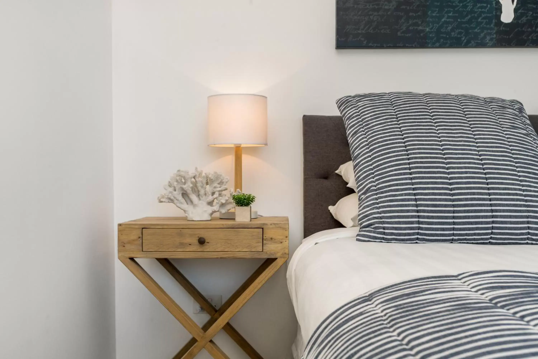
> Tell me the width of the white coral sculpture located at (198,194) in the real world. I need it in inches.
9.0 inches
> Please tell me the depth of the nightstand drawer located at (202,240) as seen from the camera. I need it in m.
2.011 meters
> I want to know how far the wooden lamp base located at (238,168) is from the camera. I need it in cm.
226.1 centimeters
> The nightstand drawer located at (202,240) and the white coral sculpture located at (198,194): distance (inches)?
7.1 inches
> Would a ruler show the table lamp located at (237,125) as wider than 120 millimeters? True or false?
True
